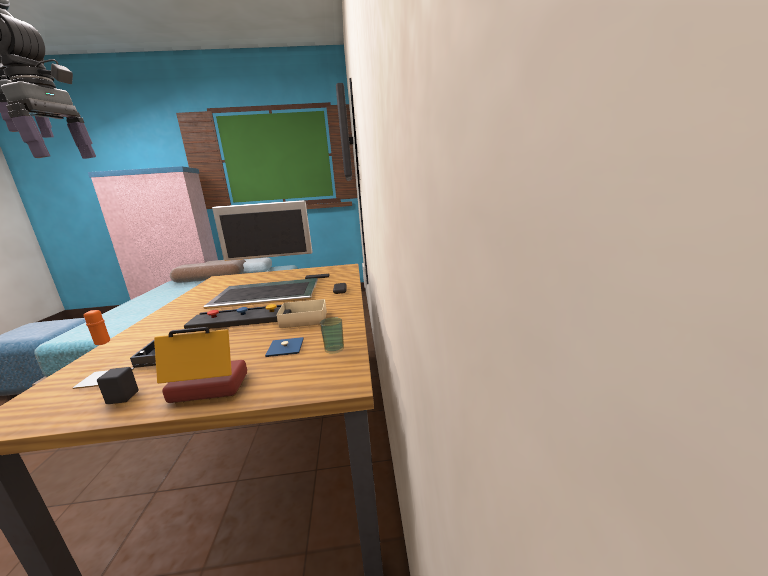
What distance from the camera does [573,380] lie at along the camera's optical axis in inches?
4.79

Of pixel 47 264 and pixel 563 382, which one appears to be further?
pixel 47 264

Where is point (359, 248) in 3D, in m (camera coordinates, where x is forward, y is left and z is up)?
(3.928, 0.304, 0.490)

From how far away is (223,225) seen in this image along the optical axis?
5.702 ft

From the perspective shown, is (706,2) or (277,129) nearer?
(706,2)

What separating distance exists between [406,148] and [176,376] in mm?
795

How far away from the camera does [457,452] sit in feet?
0.994

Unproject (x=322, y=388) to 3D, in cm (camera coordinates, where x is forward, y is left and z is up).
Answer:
(84.7, 16.5, -26.9)

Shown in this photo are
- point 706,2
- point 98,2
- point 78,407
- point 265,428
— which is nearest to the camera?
point 706,2

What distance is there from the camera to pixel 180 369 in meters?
0.808

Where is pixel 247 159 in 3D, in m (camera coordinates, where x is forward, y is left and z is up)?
(3.508, 1.514, 1.425)

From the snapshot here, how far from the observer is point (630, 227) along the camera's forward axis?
0.296ft

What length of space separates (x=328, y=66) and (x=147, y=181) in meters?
2.167

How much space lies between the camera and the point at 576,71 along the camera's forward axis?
0.105 m

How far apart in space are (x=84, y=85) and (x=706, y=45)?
15.727ft

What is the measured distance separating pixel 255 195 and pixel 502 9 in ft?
12.825

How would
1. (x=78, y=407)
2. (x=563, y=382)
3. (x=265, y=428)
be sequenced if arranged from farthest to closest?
(x=265, y=428) → (x=78, y=407) → (x=563, y=382)

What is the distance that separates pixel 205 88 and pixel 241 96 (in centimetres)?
35.7

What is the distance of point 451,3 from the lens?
0.687ft

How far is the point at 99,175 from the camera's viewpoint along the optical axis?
9.880ft

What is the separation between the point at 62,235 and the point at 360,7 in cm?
442.2

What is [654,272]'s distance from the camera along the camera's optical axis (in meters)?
0.084
